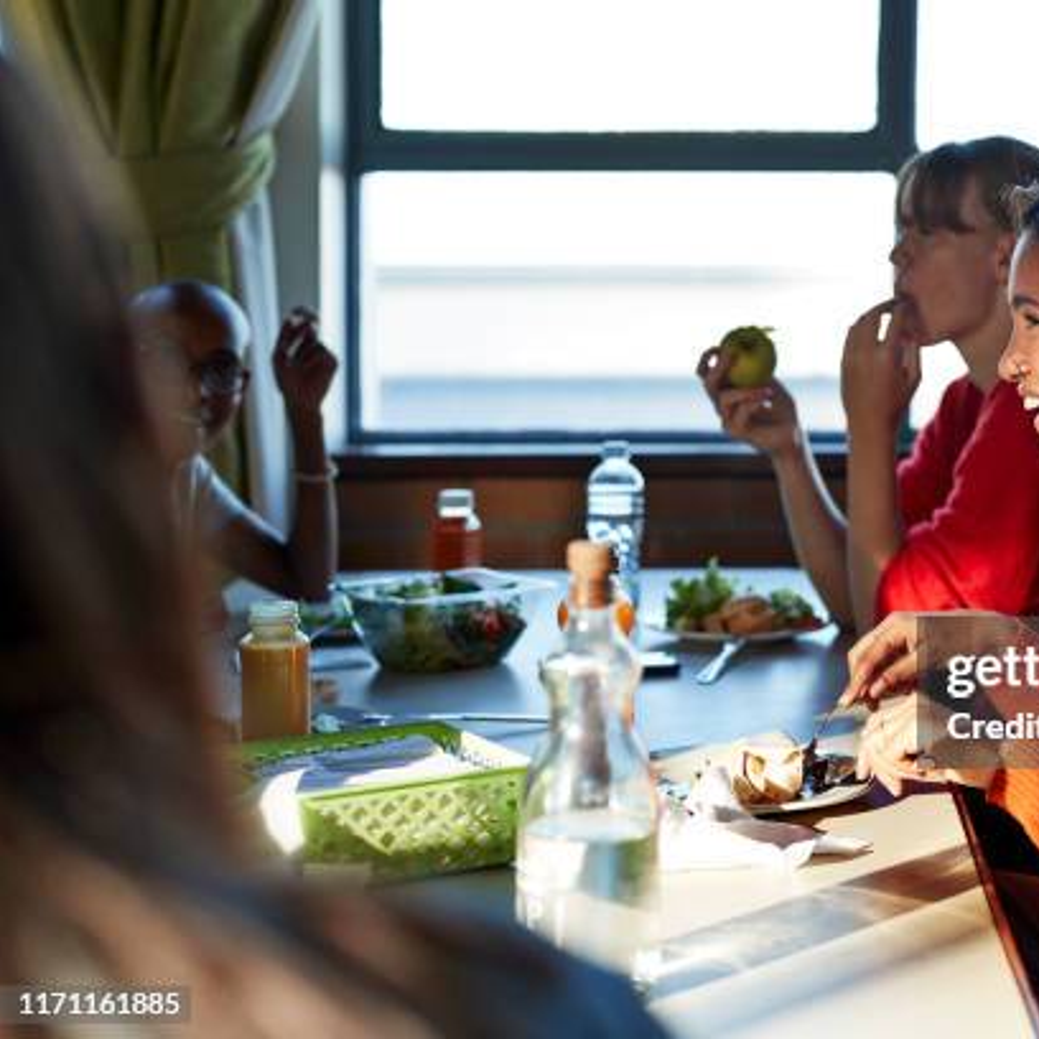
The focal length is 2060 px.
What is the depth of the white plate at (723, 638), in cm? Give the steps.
Opposite edges: (645, 631), (828, 626)
Physical size ≈ 21.8 cm
Size in pixels = √((828 − 645)² + (631 − 626)²) = 183 px
Depth = focal length × physical size ÷ size in pixels = 2060 × 21.8 ÷ 183 = 245.4 cm
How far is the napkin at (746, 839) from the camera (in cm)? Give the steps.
Opposite edges: (658, 844), (870, 844)
Physical size ≈ 14.8 cm
Size in pixels = 870 − 658 = 212 px
Depth = focal length × physical size ÷ size in pixels = 2060 × 14.8 ÷ 212 = 143.8 cm
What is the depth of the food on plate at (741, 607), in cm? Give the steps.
Opposite edges: (664, 606), (814, 607)
Physical size ≈ 18.2 cm
Size in pixels = √((814 − 664)² + (607 − 606)²) = 150 px
Depth = focal length × physical size ÷ size in pixels = 2060 × 18.2 ÷ 150 = 249.9 cm
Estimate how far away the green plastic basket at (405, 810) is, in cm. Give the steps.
Opposite edges: (253, 802), (528, 770)
Physical size ≈ 18.0 cm
Size in pixels = √((528 − 253)² + (802 − 770)²) = 277 px
Depth = focal length × physical size ÷ size in pixels = 2060 × 18.0 ÷ 277 = 133.9 cm
